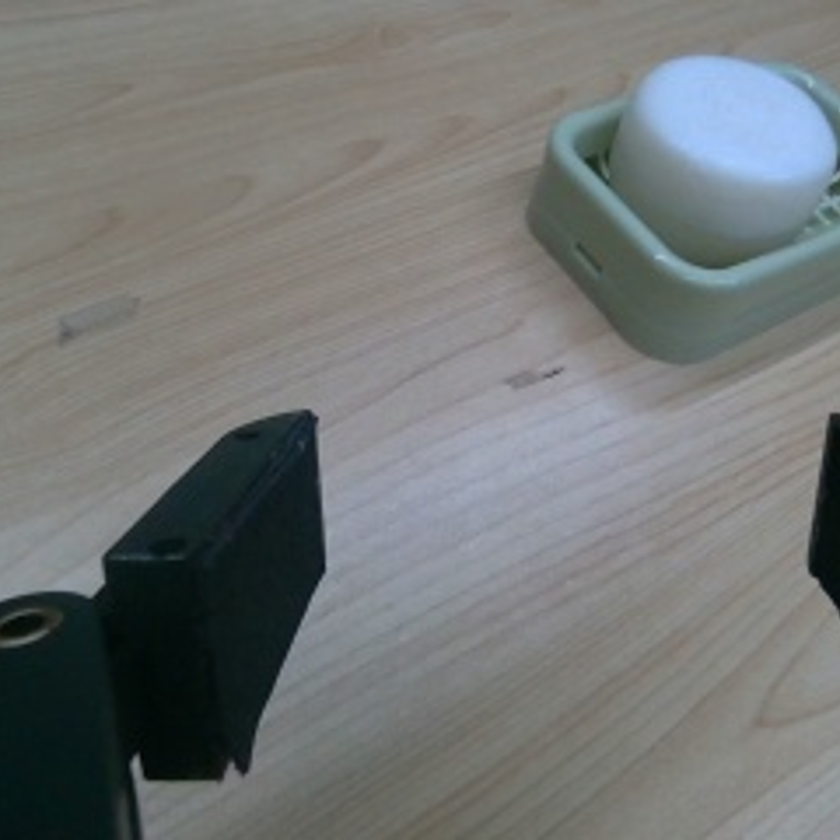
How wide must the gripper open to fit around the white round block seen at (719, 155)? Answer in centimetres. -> About 6.5 centimetres.
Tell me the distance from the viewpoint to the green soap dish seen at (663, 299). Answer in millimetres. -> I'd estimate 219 millimetres.
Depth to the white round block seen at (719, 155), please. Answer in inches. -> The depth is 8.3 inches.
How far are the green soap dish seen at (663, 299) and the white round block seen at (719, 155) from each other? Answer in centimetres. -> approx 4.2 centimetres
